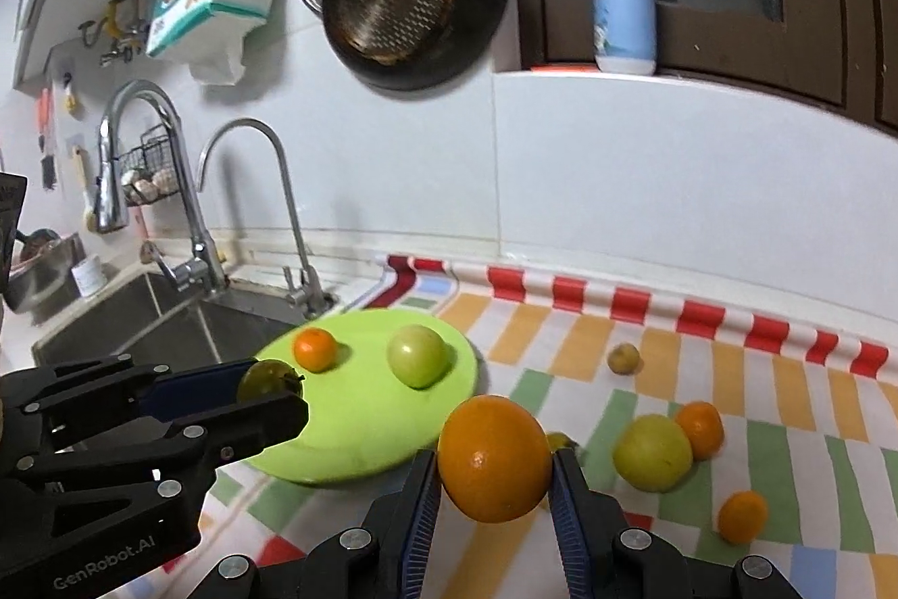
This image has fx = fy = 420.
**Is the large orange farther from the camera than the plate, or is it the other way around?
[A] the large orange
[B] the plate**
B

**Set the gripper width for the large orange: how wide is it?
[A] 0.034 metres
[B] 0.020 metres**
A

